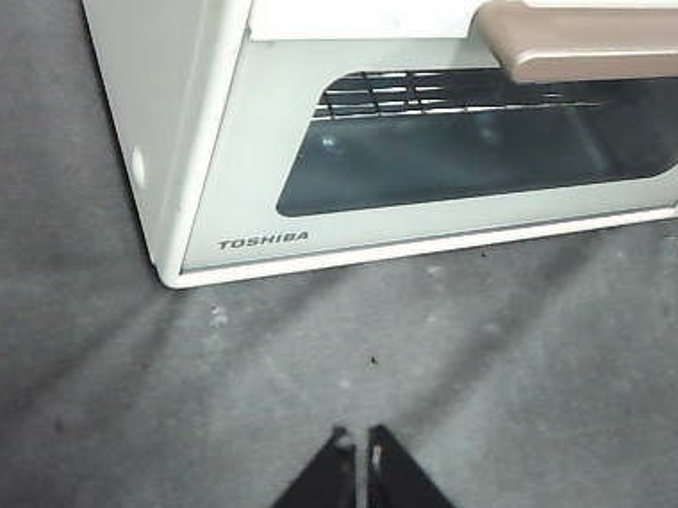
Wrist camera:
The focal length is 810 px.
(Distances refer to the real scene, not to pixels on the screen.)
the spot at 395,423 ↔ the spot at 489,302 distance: 3.8 inches
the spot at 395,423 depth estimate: 15.1 inches
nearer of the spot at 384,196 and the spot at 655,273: the spot at 384,196
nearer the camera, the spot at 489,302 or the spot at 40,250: the spot at 40,250
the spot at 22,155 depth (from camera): 15.9 inches
